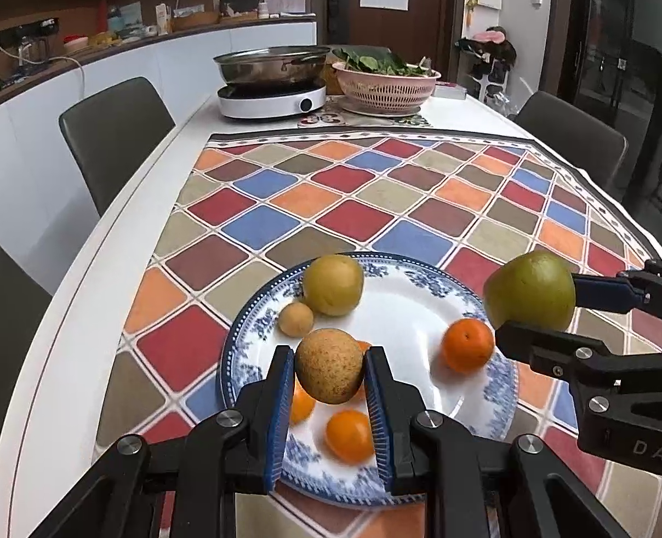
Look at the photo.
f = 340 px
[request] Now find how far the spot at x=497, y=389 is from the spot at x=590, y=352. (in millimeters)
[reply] 132 millimeters
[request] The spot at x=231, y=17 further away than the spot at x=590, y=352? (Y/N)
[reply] Y
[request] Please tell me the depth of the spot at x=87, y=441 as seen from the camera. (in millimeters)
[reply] 179 millimeters
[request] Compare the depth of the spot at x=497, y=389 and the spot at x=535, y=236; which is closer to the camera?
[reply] the spot at x=497, y=389
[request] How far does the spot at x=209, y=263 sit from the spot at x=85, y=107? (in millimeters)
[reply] 606 millimeters
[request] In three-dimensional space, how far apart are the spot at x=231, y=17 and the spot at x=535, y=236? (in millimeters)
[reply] 1917 millimeters
